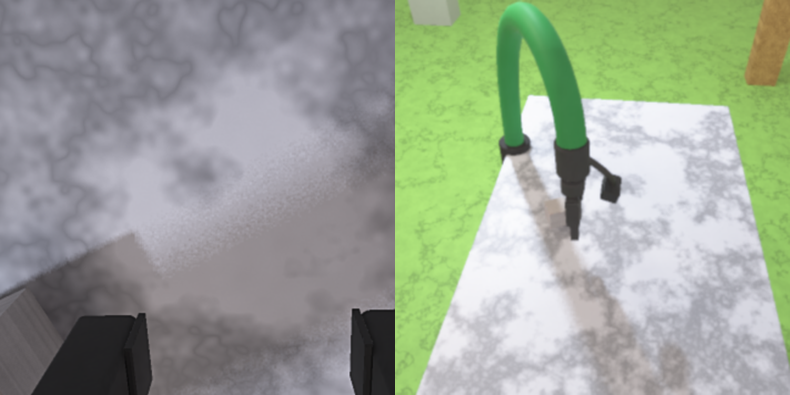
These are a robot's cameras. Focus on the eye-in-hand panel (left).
[INFO] the spot at pixel x=208, y=121 camera range (cm): 19
[INFO] the spot at pixel x=281, y=368 depth (cm): 22
[INFO] measured depth of the spot at pixel x=126, y=215 (cm): 21
[INFO] the spot at pixel x=15, y=58 distance to camera (cm): 19
[INFO] range the spot at pixel x=126, y=215 to the spot at pixel x=83, y=245 (cm): 2
